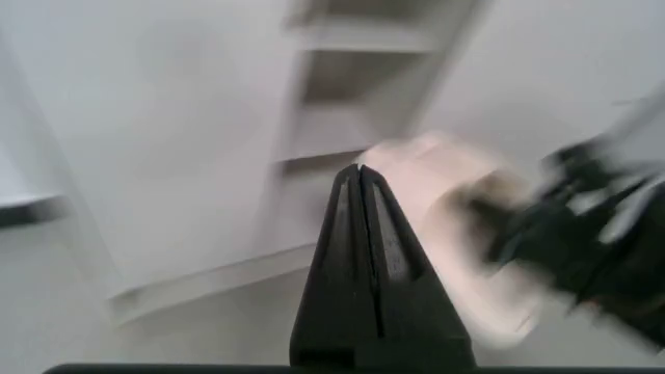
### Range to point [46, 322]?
Approximately 0.258 m.

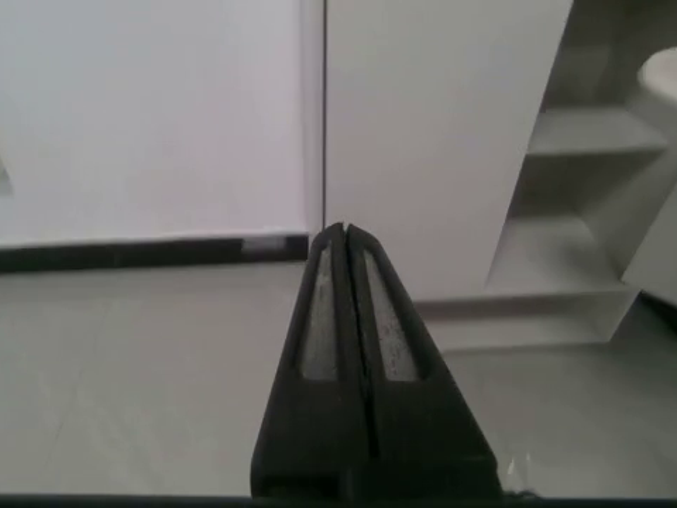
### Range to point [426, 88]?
Approximately 0.381 m.

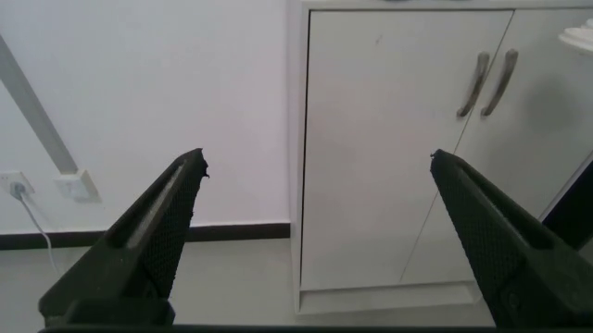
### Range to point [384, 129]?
Approximately 0.340 m.

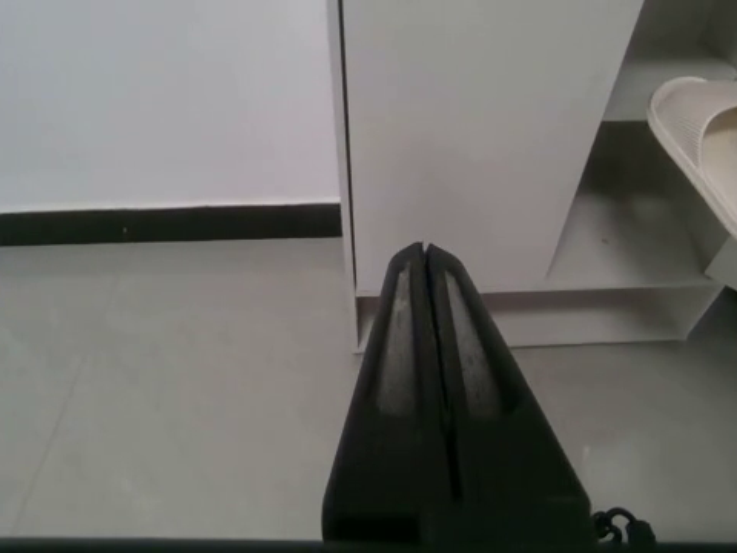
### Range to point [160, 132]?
Approximately 0.573 m.

